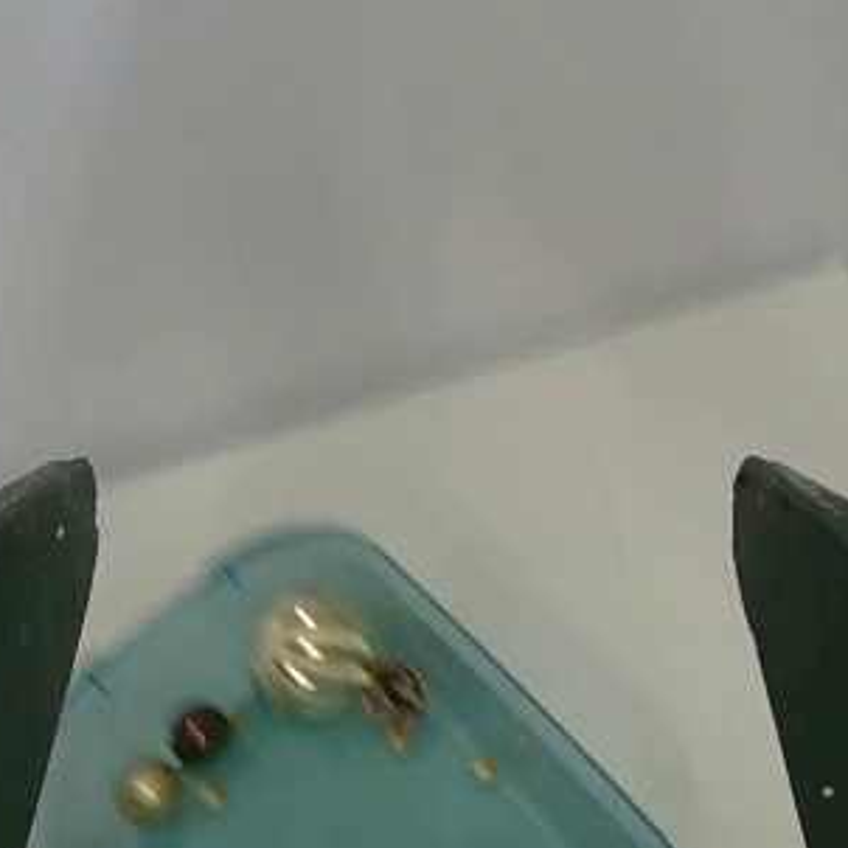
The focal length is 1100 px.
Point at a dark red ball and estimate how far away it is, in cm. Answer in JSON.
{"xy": [203, 731], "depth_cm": 65.3}
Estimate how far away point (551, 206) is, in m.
0.748
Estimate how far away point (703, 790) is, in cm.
58.2
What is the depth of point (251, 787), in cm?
65.2
